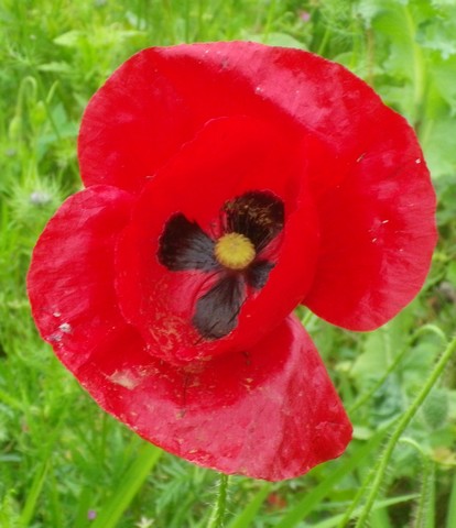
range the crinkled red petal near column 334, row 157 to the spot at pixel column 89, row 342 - 5.7 cm
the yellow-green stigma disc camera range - 29.5 cm
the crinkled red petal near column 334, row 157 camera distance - 26.4 cm
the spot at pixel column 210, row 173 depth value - 28.1 cm
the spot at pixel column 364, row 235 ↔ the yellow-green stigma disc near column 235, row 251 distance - 3.4 cm
